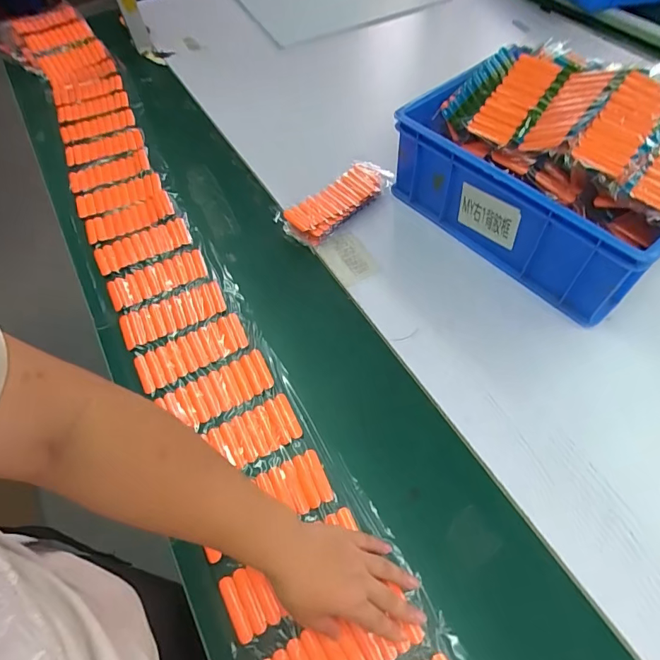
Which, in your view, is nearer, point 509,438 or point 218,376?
point 509,438

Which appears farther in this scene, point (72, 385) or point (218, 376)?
point (218, 376)

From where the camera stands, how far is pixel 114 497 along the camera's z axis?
303 mm

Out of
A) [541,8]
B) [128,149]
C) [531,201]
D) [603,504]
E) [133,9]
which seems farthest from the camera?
[541,8]

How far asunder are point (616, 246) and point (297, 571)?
48.3 cm

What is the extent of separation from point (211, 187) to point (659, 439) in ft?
2.66

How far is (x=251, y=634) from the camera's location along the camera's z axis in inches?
17.03

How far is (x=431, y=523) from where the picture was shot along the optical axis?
1.592ft

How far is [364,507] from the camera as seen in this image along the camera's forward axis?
49.0 centimetres

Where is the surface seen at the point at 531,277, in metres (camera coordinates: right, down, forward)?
(0.289, -0.076, 0.622)

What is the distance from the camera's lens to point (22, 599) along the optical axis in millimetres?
226

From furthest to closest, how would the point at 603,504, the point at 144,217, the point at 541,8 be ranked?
the point at 541,8 → the point at 144,217 → the point at 603,504

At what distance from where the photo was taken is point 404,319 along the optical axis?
62.4 centimetres

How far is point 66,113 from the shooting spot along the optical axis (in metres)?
0.96

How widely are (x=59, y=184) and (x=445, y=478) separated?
2.877 feet

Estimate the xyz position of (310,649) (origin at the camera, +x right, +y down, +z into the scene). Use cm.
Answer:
(-1.9, 31.1, 42.1)

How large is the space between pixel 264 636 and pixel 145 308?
1.511 ft

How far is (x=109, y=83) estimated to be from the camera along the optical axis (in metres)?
1.01

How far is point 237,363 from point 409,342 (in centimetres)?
24.1

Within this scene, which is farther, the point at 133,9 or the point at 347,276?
the point at 133,9

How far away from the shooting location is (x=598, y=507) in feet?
1.62

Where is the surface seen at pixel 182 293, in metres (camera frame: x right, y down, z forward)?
(-0.227, -0.056, 0.667)

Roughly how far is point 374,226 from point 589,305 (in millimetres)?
332
